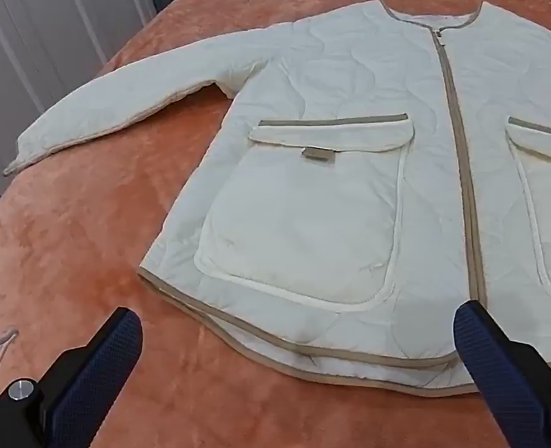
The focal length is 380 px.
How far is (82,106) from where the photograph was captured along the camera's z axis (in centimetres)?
50.8

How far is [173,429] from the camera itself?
22.3 centimetres

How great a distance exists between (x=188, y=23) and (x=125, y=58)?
15.7cm

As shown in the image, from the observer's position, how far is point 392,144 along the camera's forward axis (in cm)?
36.0

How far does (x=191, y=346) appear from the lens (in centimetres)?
26.2

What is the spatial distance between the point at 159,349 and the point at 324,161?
225mm

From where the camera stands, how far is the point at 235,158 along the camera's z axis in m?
0.383

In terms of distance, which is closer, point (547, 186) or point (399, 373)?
point (399, 373)

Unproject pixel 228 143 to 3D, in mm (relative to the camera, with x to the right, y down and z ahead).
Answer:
(-51, -85, 399)

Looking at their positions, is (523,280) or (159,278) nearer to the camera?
(523,280)

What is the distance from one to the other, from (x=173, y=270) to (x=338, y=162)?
18.2 centimetres

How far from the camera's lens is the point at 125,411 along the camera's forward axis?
23.3 cm

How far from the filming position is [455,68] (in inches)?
16.97

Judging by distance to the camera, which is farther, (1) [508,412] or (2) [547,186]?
(2) [547,186]

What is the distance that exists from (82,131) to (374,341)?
451 mm

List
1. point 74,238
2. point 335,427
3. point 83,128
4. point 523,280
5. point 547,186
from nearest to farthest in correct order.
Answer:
point 335,427 → point 523,280 → point 547,186 → point 74,238 → point 83,128

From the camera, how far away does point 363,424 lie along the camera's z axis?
0.209 meters

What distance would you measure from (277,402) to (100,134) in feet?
1.307

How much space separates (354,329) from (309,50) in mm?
402

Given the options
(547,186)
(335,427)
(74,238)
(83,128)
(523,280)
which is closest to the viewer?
(335,427)

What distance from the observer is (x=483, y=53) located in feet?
1.447

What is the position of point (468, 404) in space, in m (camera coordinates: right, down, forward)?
(0.120, 0.118, 0.201)

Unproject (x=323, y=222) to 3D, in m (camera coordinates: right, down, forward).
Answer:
(0.039, -0.001, 0.315)
